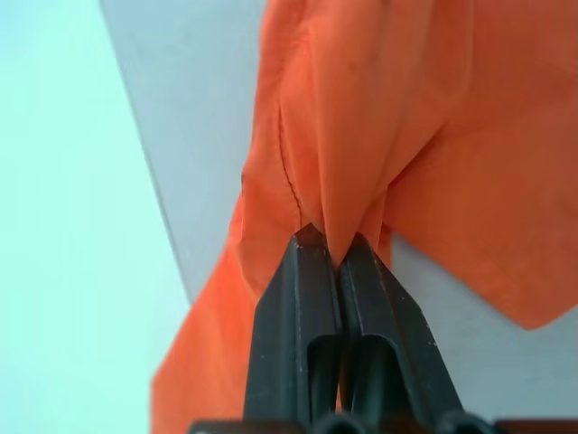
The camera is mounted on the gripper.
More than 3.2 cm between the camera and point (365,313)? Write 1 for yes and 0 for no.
1

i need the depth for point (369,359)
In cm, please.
6.2

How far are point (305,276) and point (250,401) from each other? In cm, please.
2.4

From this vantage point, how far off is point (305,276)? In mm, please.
69

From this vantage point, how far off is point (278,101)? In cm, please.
9.6

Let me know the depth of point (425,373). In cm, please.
5.7

